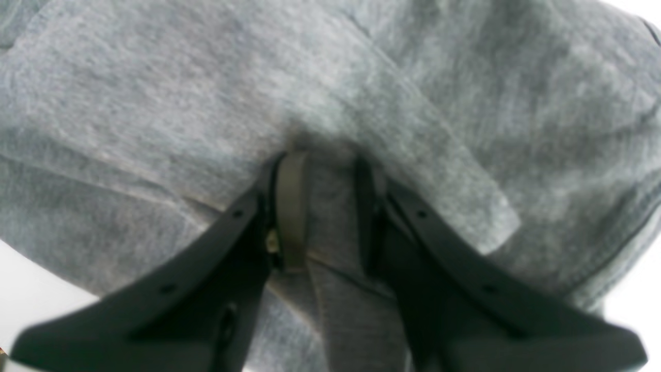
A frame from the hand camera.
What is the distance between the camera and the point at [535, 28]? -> 10.8 centimeters
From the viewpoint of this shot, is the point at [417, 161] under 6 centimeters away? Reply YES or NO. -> NO
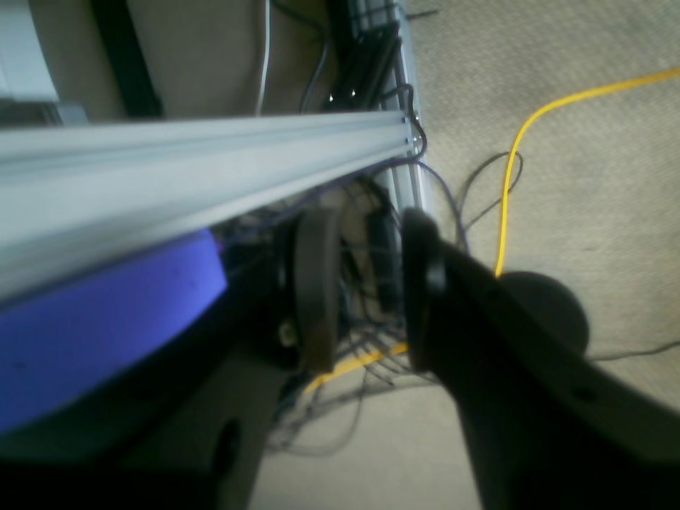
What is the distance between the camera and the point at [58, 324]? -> 13.8 centimeters
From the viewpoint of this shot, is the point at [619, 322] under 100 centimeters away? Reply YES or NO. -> YES
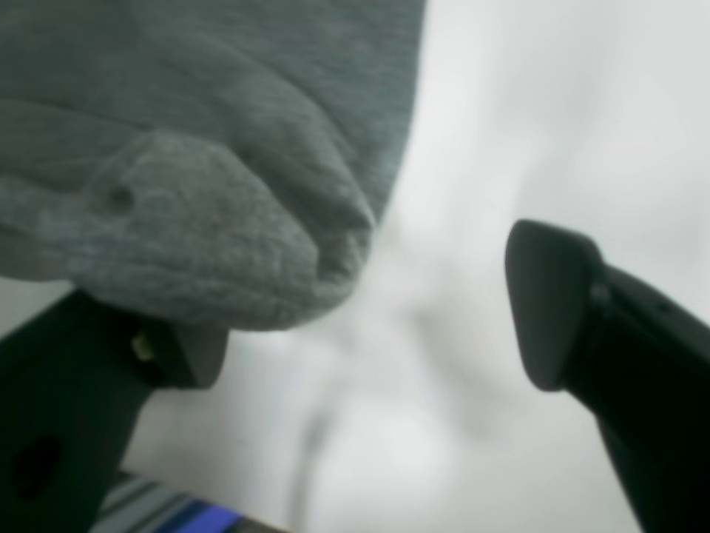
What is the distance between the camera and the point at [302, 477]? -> 20.8 centimeters
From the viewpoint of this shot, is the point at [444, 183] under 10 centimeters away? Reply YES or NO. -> NO
